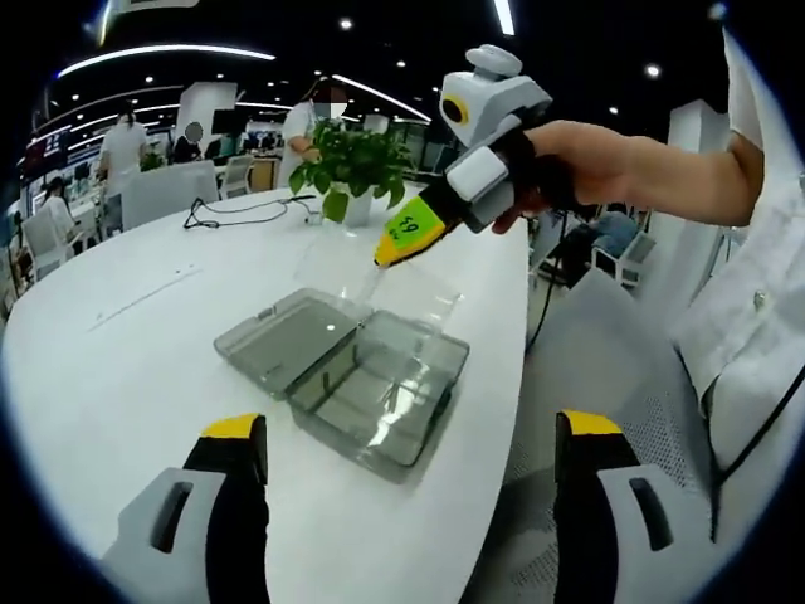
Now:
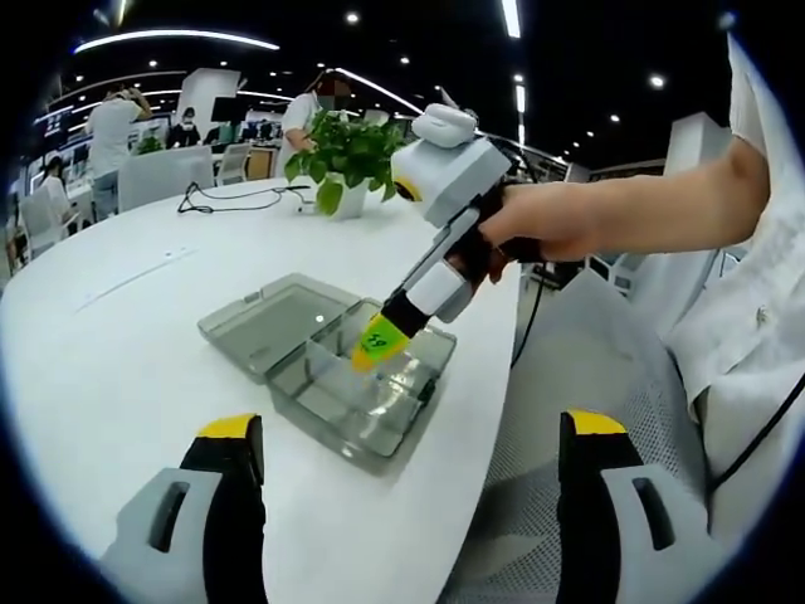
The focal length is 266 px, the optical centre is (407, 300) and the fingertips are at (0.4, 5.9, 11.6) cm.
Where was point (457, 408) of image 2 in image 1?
[472, 413]
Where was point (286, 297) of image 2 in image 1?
[298, 312]
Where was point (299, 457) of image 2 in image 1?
[320, 468]
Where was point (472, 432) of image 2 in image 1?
[488, 436]
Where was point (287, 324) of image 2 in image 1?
[302, 339]
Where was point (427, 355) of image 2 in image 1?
[441, 363]
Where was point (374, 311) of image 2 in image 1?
[387, 323]
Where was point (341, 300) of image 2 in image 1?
[354, 313]
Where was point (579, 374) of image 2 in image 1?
[589, 374]
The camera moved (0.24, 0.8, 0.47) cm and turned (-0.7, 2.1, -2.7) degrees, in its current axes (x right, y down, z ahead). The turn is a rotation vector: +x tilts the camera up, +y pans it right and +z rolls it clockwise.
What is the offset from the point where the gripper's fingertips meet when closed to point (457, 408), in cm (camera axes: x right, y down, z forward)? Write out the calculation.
In image 1: (472, 413)
Lens distortion: small
With the camera's turn undone = (472, 413) rotated by (0.7, -2.1, 2.7) degrees = (456, 411)
Shift in y = 411 − 408 = 3 px, too small to triangulate
Estimated depth ≈ 25.3 cm
Right of the camera ≈ 5.0 cm
Down from the camera ≈ 11.0 cm
Offset = (right, down, depth) − fingertips = (5.0, 11.0, 25.3) − (0.4, 5.9, 11.6) = (4.6, 5.1, 13.7) cm
Between the fingers? no
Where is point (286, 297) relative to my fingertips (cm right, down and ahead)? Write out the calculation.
In image 1: (298, 312)
Lens distortion: small
With the camera's turn undone = (298, 312) rotated by (0.7, -2.1, 2.7) degrees = (286, 303)
Shift in y = 303 − 297 = 6 px, too small to triangulate
Estimated depth ≈ 30.5 cm
Right of the camera ≈ -15.1 cm
Down from the camera ≈ -0.4 cm
Offset = (right, down, depth) − fingertips = (-15.1, -0.4, 30.5) − (0.4, 5.9, 11.6) = (-15.5, -6.3, 18.9) cm
Between the fingers? no
